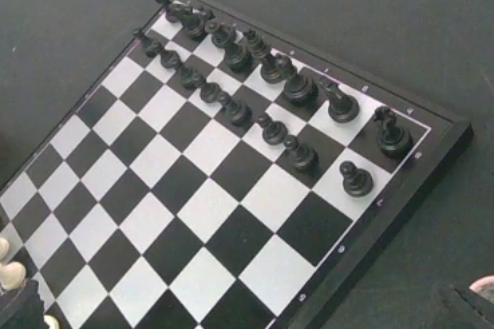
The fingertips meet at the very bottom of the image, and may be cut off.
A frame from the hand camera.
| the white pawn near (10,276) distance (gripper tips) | 31 centimetres. |
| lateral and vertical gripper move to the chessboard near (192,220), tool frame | Left by 2 centimetres; down by 12 centimetres. |
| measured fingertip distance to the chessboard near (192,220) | 23 centimetres. |
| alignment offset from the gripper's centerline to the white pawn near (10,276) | Left by 15 centimetres; down by 18 centimetres. |
